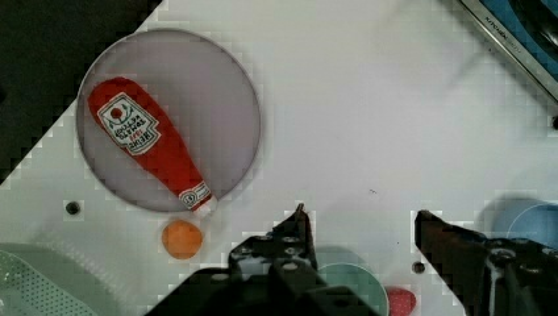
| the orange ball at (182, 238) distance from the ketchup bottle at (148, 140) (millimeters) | 138 |
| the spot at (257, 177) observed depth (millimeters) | 562 |
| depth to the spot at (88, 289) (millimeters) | 539 |
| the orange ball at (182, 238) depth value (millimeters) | 539 |
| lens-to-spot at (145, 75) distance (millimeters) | 531 |
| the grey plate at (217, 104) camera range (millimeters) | 541 |
